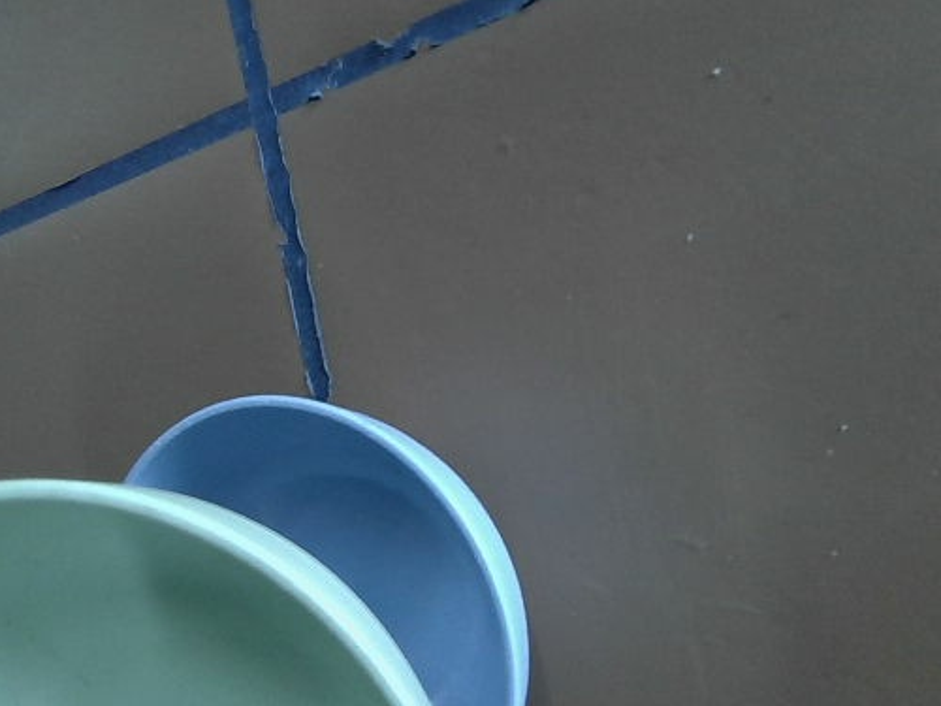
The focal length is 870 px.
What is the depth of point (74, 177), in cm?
34.2
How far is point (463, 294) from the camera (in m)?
0.271
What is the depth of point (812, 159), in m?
0.225
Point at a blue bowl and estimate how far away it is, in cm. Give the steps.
Position in the image: (318, 473)
Edge pixels: (213, 404), (524, 694)
Size in the image = sqrt((524 - 213)^2 + (694 - 404)^2) = 425 px
Physical size: about 12.5 cm
Distance from the camera = focal length * physical size / size in the image = 870 * 12.5 / 425 = 25.6 cm
